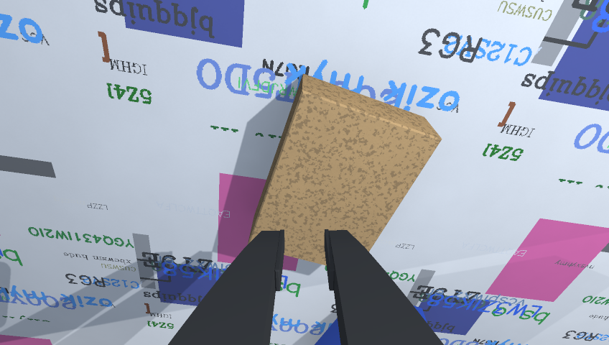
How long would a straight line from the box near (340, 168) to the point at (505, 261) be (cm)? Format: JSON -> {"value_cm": 16.6}
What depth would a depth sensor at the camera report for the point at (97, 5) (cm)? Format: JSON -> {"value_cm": 14.7}
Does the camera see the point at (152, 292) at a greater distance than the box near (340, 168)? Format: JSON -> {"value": true}
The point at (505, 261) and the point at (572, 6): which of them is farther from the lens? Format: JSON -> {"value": "point at (505, 261)"}
